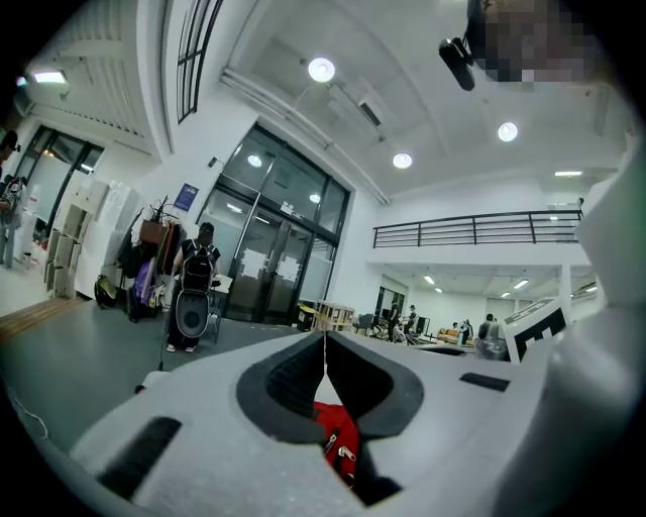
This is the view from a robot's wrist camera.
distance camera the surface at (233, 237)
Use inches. The surface at (233, 237) sits about 110.0 inches away.
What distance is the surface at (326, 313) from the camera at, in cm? About 265.3 centimetres.
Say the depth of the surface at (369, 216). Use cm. 514.2 centimetres, roughly.
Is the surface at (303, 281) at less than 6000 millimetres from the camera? yes
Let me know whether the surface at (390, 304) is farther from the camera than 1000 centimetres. no
